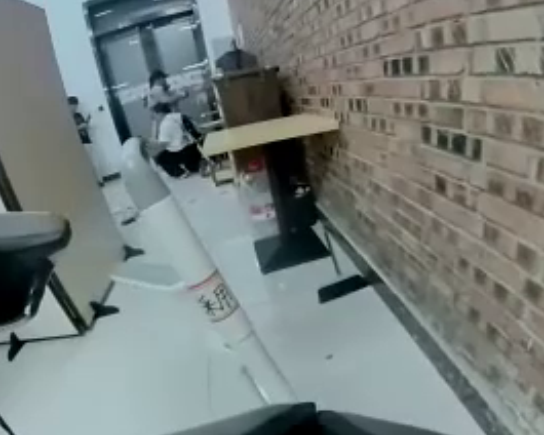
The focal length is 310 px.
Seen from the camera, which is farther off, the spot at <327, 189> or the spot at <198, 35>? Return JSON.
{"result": "spot at <198, 35>"}
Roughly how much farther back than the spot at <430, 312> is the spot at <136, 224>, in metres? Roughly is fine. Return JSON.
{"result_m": 2.0}
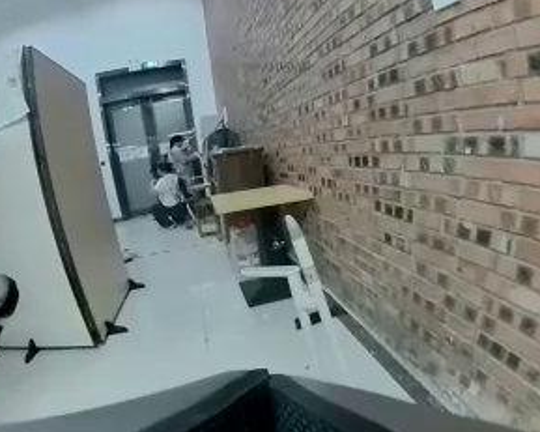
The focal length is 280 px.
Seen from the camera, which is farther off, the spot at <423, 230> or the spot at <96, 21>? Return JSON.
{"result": "spot at <96, 21>"}
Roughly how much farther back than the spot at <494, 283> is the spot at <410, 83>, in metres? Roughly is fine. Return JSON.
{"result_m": 0.2}
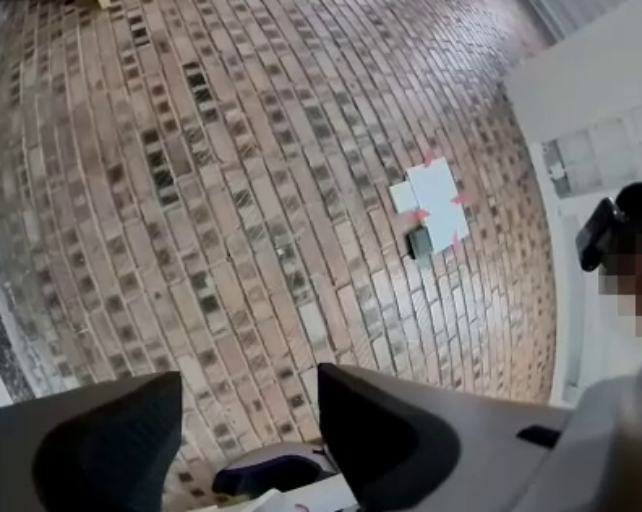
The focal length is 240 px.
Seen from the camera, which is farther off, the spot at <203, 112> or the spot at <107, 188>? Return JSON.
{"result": "spot at <203, 112>"}
